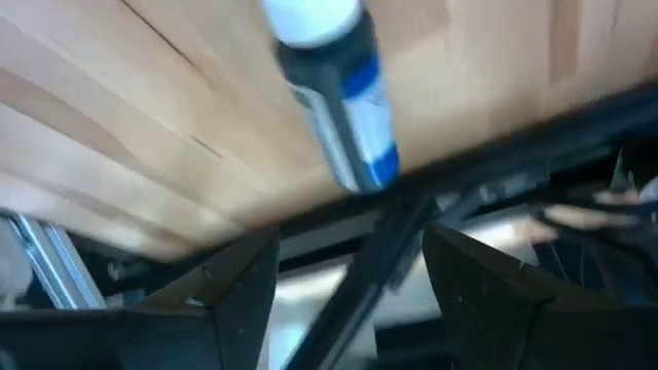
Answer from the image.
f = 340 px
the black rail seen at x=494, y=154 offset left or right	right by 80 mm
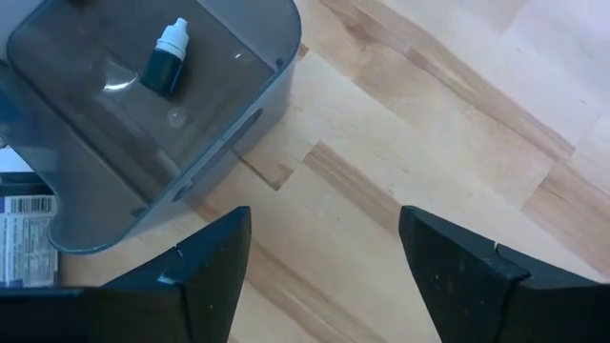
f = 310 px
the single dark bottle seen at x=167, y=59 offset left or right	left by 96 mm
